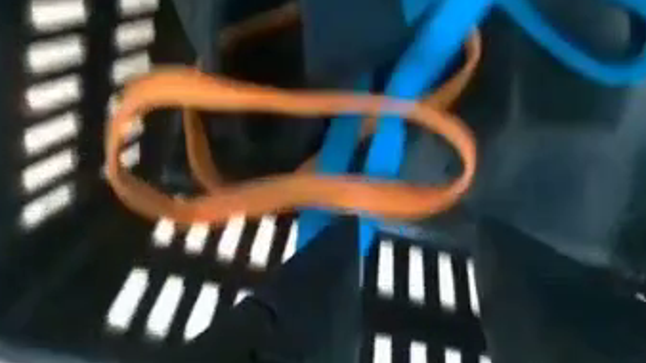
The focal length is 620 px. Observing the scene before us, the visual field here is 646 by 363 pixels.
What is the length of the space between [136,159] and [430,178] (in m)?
0.065

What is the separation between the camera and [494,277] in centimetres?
9.4

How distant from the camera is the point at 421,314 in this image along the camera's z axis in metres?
0.129

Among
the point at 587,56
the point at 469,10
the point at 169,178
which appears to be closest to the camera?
the point at 469,10

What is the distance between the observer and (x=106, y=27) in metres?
0.113

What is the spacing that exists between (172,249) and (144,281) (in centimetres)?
1.0

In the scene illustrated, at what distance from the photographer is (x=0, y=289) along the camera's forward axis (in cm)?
10.6

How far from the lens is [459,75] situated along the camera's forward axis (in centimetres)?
12.8

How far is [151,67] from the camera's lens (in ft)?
0.428

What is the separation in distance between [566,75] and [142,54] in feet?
0.292

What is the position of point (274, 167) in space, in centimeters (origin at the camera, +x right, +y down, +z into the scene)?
(-1.0, -0.3, 13.7)

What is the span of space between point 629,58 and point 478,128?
1.39 inches

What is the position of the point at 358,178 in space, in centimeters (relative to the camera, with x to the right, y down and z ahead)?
(0.7, -0.1, 11.8)

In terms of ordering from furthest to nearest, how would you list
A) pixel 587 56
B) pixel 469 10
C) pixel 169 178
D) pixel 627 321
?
pixel 169 178 > pixel 587 56 > pixel 469 10 > pixel 627 321

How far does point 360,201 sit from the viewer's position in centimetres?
11.5

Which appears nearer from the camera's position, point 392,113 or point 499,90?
point 392,113

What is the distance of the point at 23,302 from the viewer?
0.111 metres

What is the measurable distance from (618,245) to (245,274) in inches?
3.42

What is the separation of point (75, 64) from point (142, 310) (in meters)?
0.046

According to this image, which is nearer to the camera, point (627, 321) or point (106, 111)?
point (627, 321)

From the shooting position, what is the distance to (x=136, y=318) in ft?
0.383

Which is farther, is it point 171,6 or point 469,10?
point 171,6

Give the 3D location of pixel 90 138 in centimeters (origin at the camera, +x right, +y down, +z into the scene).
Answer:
(-4.3, -0.8, 11.9)
